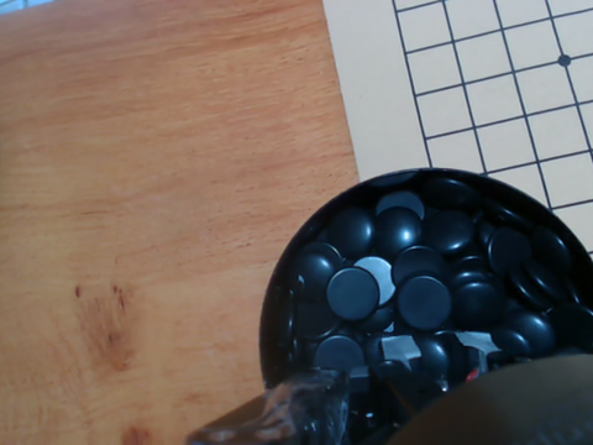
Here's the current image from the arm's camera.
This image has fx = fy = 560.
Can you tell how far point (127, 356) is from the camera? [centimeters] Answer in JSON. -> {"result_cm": 27.3}
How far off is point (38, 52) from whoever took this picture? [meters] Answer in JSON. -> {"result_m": 0.315}
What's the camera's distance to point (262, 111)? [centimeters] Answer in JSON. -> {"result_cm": 28.3}
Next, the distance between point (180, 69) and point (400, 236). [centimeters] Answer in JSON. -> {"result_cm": 15.2}
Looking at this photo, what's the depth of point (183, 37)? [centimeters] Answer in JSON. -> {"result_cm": 30.0}
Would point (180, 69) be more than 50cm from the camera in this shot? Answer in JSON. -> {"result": false}
